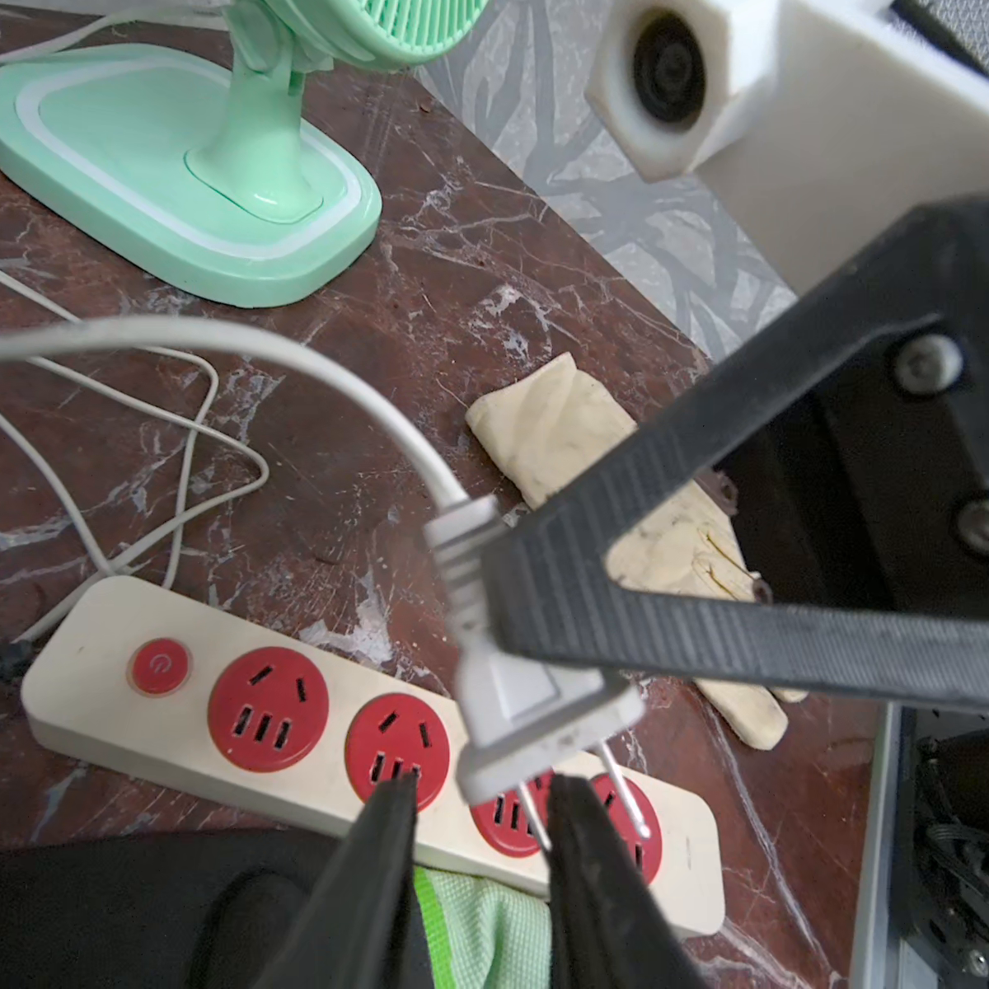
Question: Okay so which is closer to the fingers, the power strip or the green fan? Reply in plain English.
Answer: Looking at the power strip and the green fan, the one closer to the robot's fingers is the power strip.

